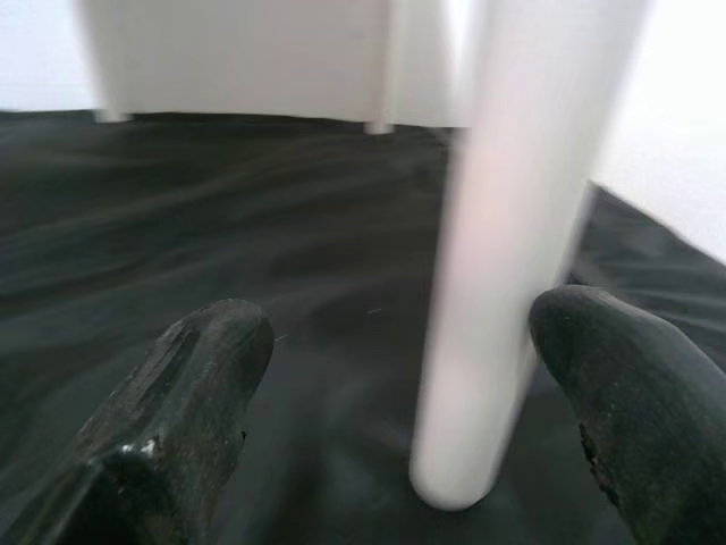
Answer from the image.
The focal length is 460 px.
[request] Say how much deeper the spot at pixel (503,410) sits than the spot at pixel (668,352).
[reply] ~5.6 cm.
